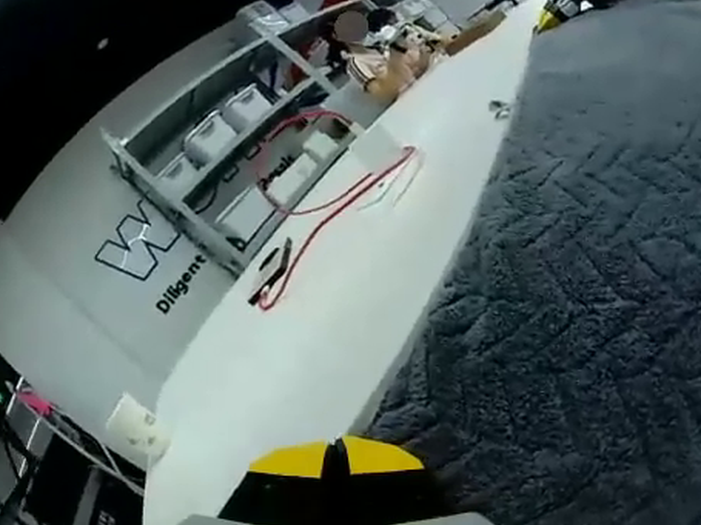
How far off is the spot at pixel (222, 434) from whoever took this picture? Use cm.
About 21.9 cm.
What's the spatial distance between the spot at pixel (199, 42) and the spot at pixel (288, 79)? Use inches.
That's roughly 41.5 in.
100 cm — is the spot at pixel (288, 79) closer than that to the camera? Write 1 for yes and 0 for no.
0
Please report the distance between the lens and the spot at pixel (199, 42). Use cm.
That's 246.3 cm.
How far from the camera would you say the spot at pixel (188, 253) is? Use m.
Roughly 2.291 m.
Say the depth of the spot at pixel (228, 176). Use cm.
Its depth is about 251.7 cm.
